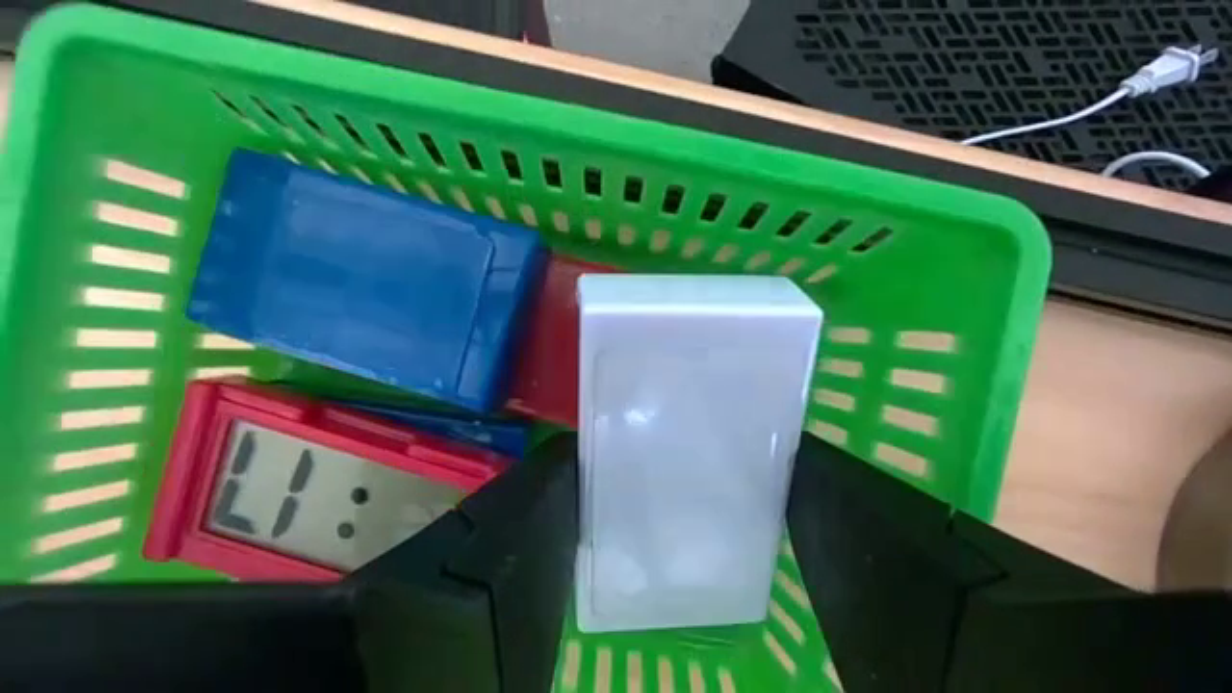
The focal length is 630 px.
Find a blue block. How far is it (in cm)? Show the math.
Pixel: (360, 278)
Opposite edges: (210, 233), (516, 324)
Apparent span = √((516 - 210)² + (324 - 233)²) = 319 px
Real span ≈ 5.8 cm
Depth = focal length × real span / apparent span = 630 × 5.8 / 319 = 11.5 cm
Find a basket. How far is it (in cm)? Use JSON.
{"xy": [151, 93], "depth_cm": 9.8}
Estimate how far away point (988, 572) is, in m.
0.060
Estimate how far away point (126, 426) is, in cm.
11.1
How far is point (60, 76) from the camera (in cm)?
9.1
